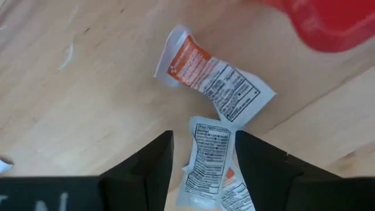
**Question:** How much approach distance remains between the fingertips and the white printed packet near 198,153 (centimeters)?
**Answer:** About 0.5 cm, forward only.

